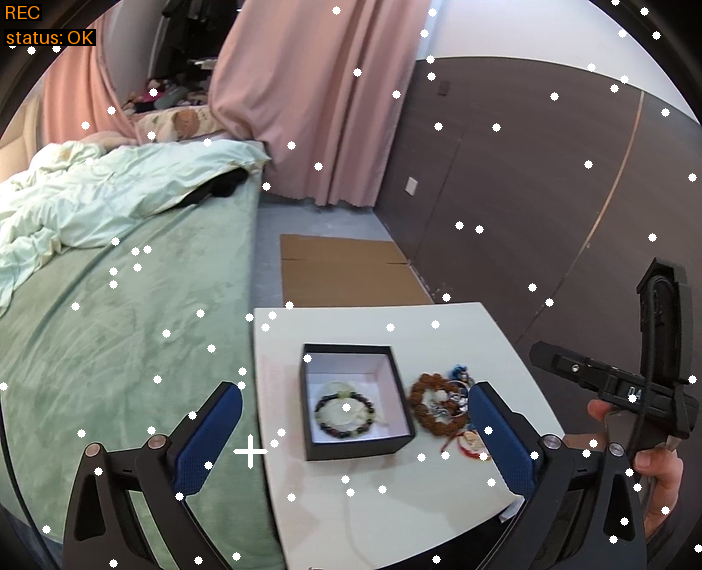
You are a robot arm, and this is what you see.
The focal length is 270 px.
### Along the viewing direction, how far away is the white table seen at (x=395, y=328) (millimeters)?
430

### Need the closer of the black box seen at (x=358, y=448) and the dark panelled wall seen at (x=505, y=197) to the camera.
black box

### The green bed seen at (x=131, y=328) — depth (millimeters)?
297

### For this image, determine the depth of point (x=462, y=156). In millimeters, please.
1008

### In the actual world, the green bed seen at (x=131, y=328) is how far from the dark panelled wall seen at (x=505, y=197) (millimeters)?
1117

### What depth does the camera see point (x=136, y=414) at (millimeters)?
220

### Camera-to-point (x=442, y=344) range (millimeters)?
426

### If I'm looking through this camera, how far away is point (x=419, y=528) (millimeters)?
207

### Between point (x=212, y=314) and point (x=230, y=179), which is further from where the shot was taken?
point (x=230, y=179)

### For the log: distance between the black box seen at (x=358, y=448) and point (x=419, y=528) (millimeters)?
122

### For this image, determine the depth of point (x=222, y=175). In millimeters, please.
650

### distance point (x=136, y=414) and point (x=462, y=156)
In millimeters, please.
1342

